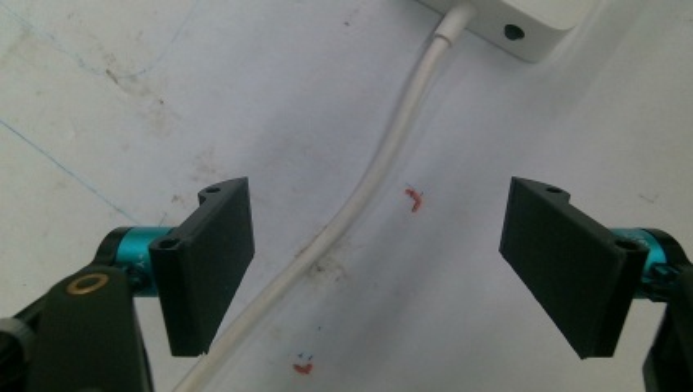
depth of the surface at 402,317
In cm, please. 16.3 cm
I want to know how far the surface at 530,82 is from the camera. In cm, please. 16.4 cm
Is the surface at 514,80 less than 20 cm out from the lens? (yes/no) Yes
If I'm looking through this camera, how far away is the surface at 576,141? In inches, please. 6.3 in
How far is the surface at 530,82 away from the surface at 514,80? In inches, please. 0.3 in
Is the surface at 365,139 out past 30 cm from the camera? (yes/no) No
